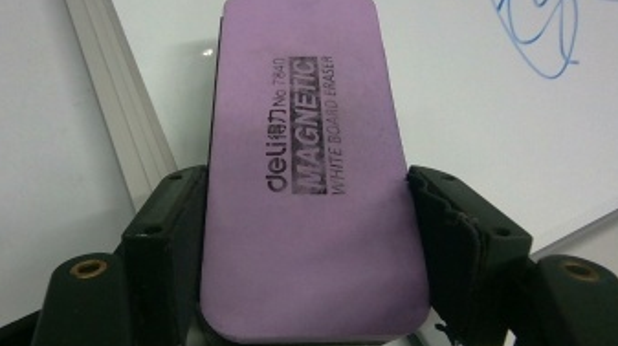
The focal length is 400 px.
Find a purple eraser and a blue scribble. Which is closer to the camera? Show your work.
Purple eraser: pixel (314, 270), depth ≈ 8.4 cm
Blue scribble: pixel (554, 0), depth ≈ 22.3 cm
Comparison: 8.4 < 22.3
Closer to the camera: purple eraser
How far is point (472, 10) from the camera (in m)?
0.205
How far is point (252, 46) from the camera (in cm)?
11.1
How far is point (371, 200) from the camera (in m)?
0.091
